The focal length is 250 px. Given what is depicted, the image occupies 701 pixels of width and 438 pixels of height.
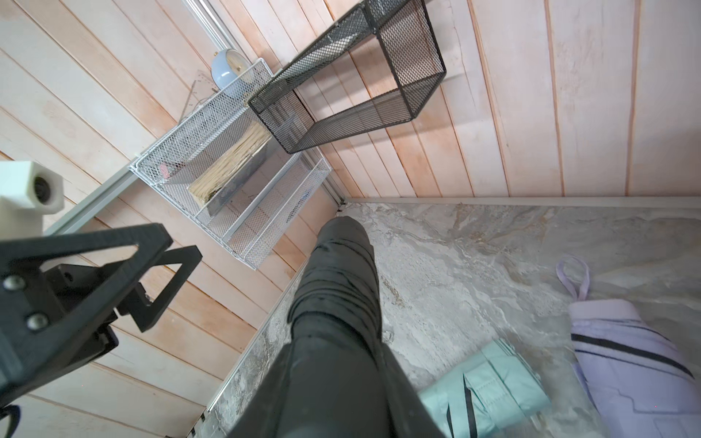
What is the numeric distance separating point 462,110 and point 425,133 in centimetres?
8.9

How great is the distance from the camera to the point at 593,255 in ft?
1.073

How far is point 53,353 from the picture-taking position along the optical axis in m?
0.110

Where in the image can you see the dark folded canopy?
(333,322)

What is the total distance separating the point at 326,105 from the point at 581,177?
0.543 metres

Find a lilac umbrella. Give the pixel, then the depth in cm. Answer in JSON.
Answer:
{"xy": [625, 349], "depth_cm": 23.8}

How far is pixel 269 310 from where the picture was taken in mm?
695

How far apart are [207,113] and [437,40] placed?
17.83 inches

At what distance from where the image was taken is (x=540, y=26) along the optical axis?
0.312 meters

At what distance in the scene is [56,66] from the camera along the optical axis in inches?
18.27

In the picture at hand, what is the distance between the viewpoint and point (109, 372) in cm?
49.7

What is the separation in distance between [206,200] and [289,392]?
503 mm

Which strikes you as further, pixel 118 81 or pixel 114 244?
pixel 118 81

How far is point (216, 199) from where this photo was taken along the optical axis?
51.7 centimetres

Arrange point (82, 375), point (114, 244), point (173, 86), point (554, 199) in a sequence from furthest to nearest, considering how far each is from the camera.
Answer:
1. point (173, 86)
2. point (82, 375)
3. point (554, 199)
4. point (114, 244)

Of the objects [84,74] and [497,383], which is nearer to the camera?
[497,383]

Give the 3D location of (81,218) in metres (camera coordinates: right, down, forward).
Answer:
(-0.480, 0.005, 0.459)

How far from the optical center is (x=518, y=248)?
39.1cm

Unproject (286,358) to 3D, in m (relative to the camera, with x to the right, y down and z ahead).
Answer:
(-0.017, 0.044, 0.081)
